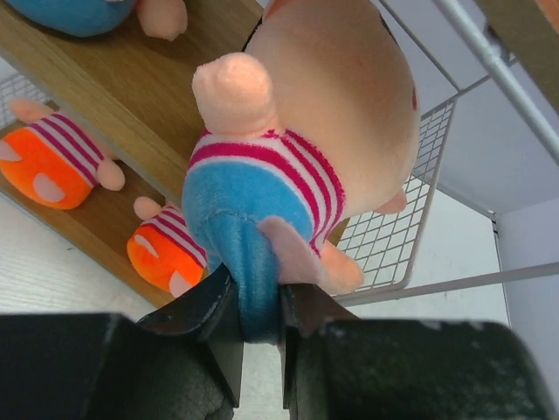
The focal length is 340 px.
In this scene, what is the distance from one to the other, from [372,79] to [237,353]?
104 millimetres

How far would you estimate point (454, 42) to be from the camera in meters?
0.517

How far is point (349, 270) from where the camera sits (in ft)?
0.480

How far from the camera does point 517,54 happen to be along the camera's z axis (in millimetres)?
76

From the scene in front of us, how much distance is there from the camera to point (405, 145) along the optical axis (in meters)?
0.131

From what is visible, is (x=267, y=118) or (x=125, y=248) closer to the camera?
(x=267, y=118)

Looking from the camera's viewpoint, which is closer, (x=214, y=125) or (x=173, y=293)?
(x=214, y=125)

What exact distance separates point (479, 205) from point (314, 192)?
37.96 inches

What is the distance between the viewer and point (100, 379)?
0.105ft

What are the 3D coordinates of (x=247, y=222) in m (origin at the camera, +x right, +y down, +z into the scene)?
(-0.009, 0.003, 0.104)

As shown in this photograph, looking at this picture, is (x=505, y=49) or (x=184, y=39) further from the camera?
(x=184, y=39)

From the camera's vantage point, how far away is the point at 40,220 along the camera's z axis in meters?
0.363

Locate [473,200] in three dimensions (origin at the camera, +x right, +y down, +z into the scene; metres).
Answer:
(0.524, -0.035, 0.910)

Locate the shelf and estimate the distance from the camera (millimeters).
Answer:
[106, 97], 186 millimeters

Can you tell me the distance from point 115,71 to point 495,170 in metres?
0.842

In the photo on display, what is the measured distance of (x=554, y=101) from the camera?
78 millimetres

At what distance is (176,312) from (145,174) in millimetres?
127

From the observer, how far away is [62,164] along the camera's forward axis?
0.319 m
